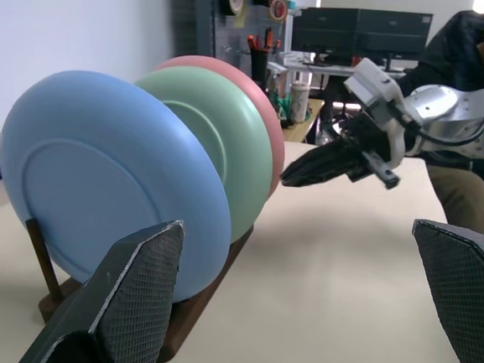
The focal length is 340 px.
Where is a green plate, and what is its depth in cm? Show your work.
Location: (210, 104)
Edge pixels: (178, 67), (263, 206)
Apparent size = √((263 − 178)² + (206 − 67)²) = 163 px
Actual size ≈ 14.9 cm
Depth = focal length × actual size / apparent size = 340 × 14.9 / 163 = 31.1 cm
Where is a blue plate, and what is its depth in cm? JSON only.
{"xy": [101, 163], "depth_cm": 20.0}
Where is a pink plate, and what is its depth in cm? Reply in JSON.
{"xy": [231, 73], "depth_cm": 31.0}
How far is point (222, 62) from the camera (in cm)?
31.8
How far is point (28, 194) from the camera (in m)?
0.24
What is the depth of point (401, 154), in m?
0.34
